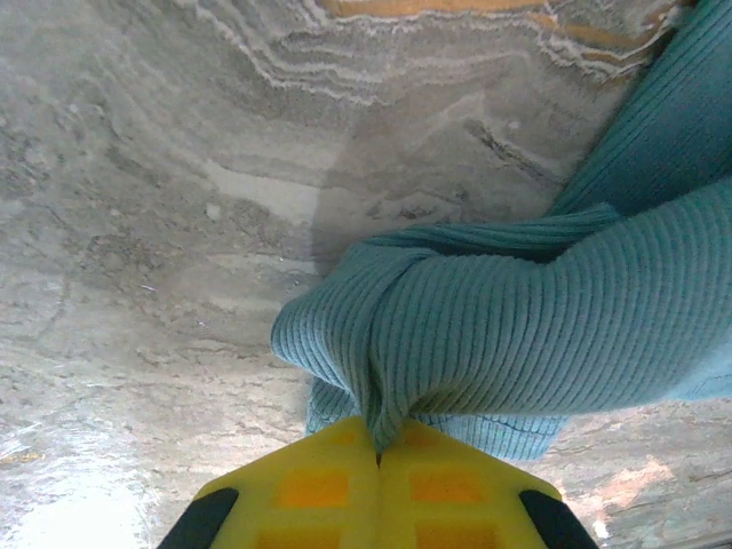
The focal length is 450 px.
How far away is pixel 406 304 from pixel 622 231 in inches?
1.47

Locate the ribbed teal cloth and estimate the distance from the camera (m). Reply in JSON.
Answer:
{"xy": [515, 344], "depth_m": 0.070}

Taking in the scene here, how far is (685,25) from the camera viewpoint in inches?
2.89

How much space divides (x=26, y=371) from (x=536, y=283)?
94mm

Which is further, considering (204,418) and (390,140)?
(204,418)

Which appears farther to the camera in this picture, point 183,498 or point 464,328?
point 183,498

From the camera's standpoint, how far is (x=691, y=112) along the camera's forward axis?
80 mm

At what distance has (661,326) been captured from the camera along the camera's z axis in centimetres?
6.7

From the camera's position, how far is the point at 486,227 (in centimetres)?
8.5

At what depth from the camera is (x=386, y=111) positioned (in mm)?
71

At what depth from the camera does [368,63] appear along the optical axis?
6.6 centimetres

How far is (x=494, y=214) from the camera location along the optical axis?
88 millimetres

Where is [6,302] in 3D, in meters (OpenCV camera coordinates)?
(-0.062, 0.005, 0.075)

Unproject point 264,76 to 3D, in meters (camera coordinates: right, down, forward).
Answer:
(-0.015, -0.028, 0.064)

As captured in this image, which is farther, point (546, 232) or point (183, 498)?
point (183, 498)

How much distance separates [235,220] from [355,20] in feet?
0.119

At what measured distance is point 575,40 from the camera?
0.233 ft

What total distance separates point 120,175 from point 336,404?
0.206 feet
